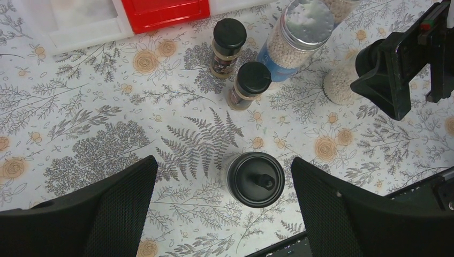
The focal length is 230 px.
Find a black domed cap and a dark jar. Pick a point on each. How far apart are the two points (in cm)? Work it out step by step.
Black domed cap: pixel (229, 32), depth ≈ 27.7 cm
Dark jar: pixel (252, 81), depth ≈ 27.2 cm
Offset across the image ≈ 6.7 cm
Depth offset = 27.7 − 27.2 = 0.5 cm
Total distance = √(offset across the image² + depth offset²) = √(6.7² + 0.5²) = 6.7 cm
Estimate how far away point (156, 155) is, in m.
0.348
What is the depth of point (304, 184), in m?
0.123
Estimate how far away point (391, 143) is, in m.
0.401
